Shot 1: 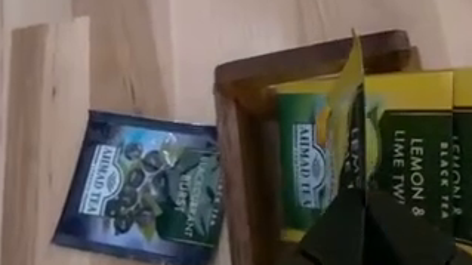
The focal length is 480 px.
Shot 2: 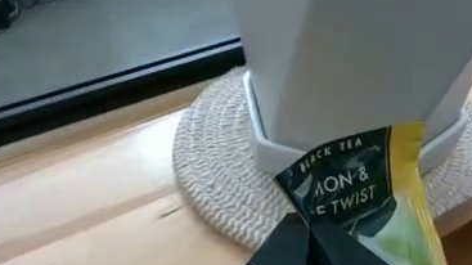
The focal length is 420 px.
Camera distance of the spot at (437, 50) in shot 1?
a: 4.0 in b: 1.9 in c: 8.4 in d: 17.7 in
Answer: c: 8.4 in
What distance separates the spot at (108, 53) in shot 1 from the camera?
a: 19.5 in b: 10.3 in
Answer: b: 10.3 in
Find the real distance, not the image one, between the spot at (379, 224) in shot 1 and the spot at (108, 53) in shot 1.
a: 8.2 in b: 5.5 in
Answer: a: 8.2 in
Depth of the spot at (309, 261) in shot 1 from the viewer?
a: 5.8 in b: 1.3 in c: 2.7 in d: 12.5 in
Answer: c: 2.7 in
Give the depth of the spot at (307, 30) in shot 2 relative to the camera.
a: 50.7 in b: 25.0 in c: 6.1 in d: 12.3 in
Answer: c: 6.1 in
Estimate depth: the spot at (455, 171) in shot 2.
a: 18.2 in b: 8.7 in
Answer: b: 8.7 in
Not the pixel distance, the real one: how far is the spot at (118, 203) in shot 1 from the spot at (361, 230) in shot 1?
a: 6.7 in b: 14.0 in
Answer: a: 6.7 in
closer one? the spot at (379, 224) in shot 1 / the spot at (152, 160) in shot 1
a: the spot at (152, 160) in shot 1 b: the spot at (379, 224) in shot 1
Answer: b: the spot at (379, 224) in shot 1
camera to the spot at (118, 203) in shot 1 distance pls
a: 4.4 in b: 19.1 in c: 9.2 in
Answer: c: 9.2 in
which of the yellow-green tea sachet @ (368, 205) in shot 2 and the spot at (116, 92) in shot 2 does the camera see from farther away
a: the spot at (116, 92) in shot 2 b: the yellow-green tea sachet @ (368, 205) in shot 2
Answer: a: the spot at (116, 92) in shot 2
